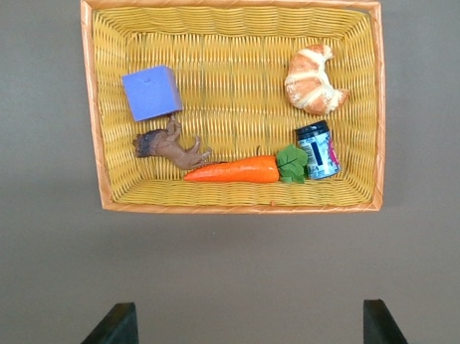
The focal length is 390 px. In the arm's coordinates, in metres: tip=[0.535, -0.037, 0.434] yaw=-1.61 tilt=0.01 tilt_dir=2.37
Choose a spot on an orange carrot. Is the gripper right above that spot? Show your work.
Orange carrot: at (258, 169)
Going straight down, the gripper lands at: (269, 173)
Gap right in the image ≈ -0.016 m
Gap up in the image ≈ 0.006 m
Image right, in the arm's axes = (cos(yaw), sin(yaw)) = (cos(-1.61), sin(-1.61)) = (-0.039, -0.999)
Image up, in the arm's axes = (-sin(yaw), cos(yaw)) = (0.999, -0.039)
Move = gap right × image right + gap up × image up = -0.016 × (-0.039, -0.999) + 0.006 × (0.999, -0.039) = (0.007, 0.016) m
Goal = tip + move = (0.535, -0.037) + (0.007, 0.016) = (0.542, -0.021) m
Length of the move = √(0.007² + 0.016²) = 0.017 m
Lined up (within 0.02 m)? 0.017 < 0.02, so yes
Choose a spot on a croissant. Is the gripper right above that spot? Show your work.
Croissant: at (311, 92)
Going straight down, the gripper lands at: (269, 173)
Gap right in the image ≈ 0.059 m
Gap up in the image ≈ 0.112 m
Image right, in the arm's axes = (cos(yaw), sin(yaw)) = (cos(-1.61), sin(-1.61)) = (-0.039, -0.999)
Image up, in the arm's axes = (-sin(yaw), cos(yaw)) = (0.999, -0.039)
Move = gap right × image right + gap up × image up = 0.059 × (-0.039, -0.999) + 0.112 × (0.999, -0.039) = (0.110, -0.063) m
Goal = tip + move = (0.535, -0.037) + (0.110, -0.063) = (0.645, -0.100) m
Length of the move = √(0.110² + (-0.063)²) = 0.127 m
Lined up (within 0.02 m)? 0.127 ≥ 0.02, so no
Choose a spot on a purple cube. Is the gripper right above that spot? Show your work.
Purple cube: at (151, 90)
Going straight down, the gripper lands at: (269, 173)
Gap right in the image ≈ -0.152 m
Gap up in the image ≈ 0.117 m
Image right, in the arm's axes = (cos(yaw), sin(yaw)) = (cos(-1.61), sin(-1.61)) = (-0.039, -0.999)
Image up, in the arm's axes = (-sin(yaw), cos(yaw)) = (0.999, -0.039)
Move = gap right × image right + gap up × image up = -0.152 × (-0.039, -0.999) + 0.117 × (0.999, -0.039) = (0.123, 0.147) m
Goal = tip + move = (0.535, -0.037) + (0.123, 0.147) = (0.658, 0.110) m
Length of the move = √(0.123² + 0.147²) = 0.192 m
Lined up (within 0.02 m)? 0.192 ≥ 0.02, so no
